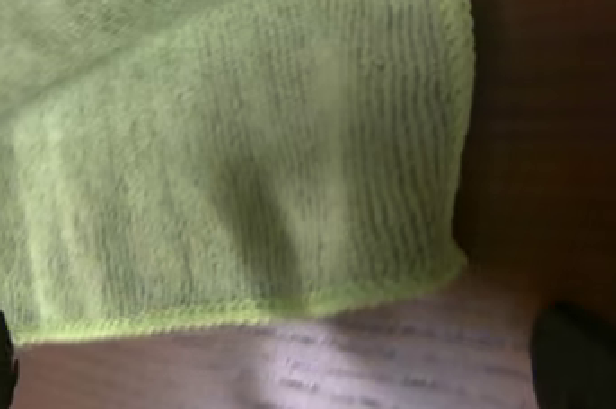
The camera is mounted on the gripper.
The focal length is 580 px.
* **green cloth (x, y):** (x=139, y=119)
